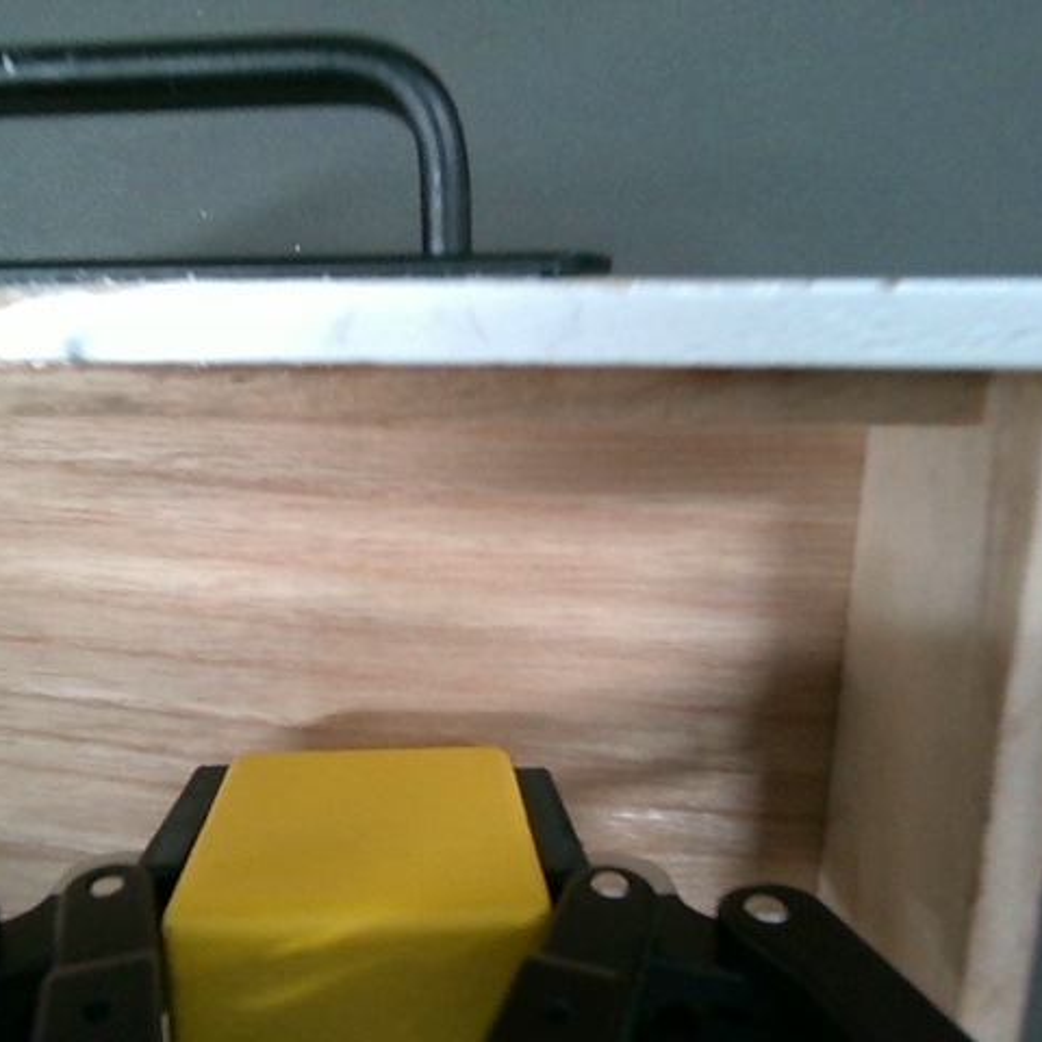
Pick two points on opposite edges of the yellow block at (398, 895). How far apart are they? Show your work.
Real span ≈ 4.8 cm
Endpoints: (174, 895), (545, 895)
Span in the image = 545 − 174 = 371 px
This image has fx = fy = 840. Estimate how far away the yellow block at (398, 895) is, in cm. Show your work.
Distance = focal length × real span ÷ span in the image = 840 × 4.8 ÷ 371 = 10.9 cm
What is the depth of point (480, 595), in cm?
16.4
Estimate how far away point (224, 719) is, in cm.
17.5
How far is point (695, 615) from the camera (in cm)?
16.2
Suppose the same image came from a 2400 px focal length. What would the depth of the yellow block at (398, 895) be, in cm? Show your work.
Distance = focal length × real span ÷ span in the image = 2400 × 4.8 ÷ 371 = 31.1 cm
